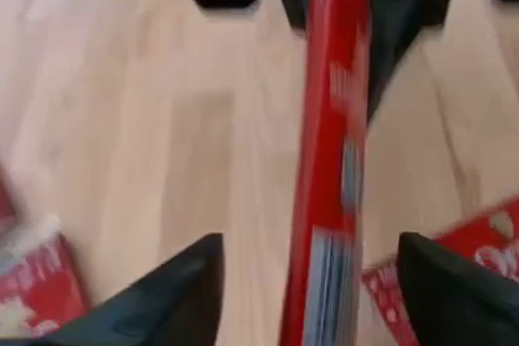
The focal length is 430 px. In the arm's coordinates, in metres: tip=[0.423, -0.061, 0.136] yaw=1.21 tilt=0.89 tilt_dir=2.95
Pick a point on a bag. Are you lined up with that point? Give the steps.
Bag: pixel (326, 165)
Going straight down, the gripper lands at: (314, 255)
Gap right in the picture ≈ 0.006 m
Gap up in the picture ≈ 0.012 m
Picture right, in the arm's axes = (cos(yaw), sin(yaw)) = (cos(1.21), sin(1.21)) = (0.353, 0.936)
Picture up, in the arm's axes = (-sin(yaw), cos(yaw)) = (-0.936, 0.353)
Move = gap right × picture right + gap up × picture up = 0.006 × (0.353, 0.936) + 0.012 × (-0.936, 0.353) = (-0.009, 0.010) m
Target = tip + move = (0.423, -0.061) + (-0.009, 0.010) = (0.414, -0.051) m
Distance to move = √((-0.009)² + 0.010²) = 0.013 m
Lined up (within 0.02 m)? 0.013 < 0.02, so yes
